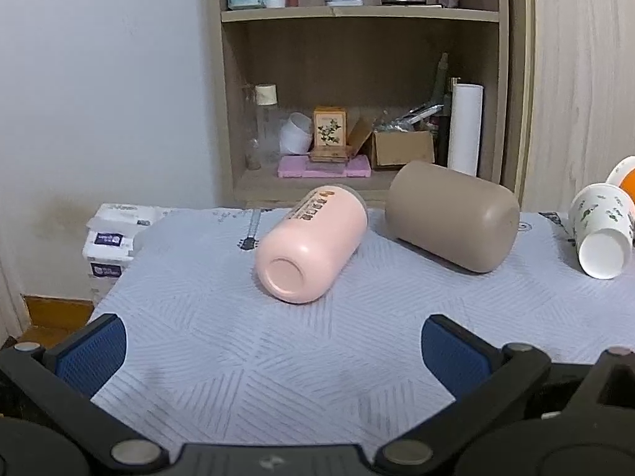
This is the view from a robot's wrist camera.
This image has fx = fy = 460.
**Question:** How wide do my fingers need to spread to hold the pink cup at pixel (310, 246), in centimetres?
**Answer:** The width of the pink cup at pixel (310, 246) is 5.8 centimetres.

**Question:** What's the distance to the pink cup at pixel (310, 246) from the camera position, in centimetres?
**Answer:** From the lens, the pink cup at pixel (310, 246) is about 32.0 centimetres away.

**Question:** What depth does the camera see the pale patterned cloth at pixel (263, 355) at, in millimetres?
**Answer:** Relative to the camera, the pale patterned cloth at pixel (263, 355) sits at a depth of 287 millimetres.

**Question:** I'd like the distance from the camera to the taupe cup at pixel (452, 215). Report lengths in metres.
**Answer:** Along the camera's viewing axis, the taupe cup at pixel (452, 215) is 0.357 metres out.

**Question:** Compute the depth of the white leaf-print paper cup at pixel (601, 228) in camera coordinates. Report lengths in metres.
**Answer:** The white leaf-print paper cup at pixel (601, 228) has a depth from the camera of 0.321 metres.

